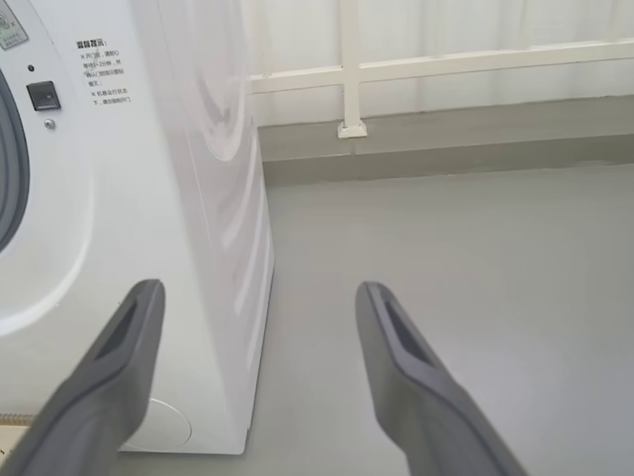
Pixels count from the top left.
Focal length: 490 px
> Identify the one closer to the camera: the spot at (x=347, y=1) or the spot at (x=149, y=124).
the spot at (x=149, y=124)
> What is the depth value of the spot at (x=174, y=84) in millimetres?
398 mm
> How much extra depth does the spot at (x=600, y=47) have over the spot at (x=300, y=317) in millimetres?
424 mm
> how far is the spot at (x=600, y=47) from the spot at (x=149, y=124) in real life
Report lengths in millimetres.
1250 mm
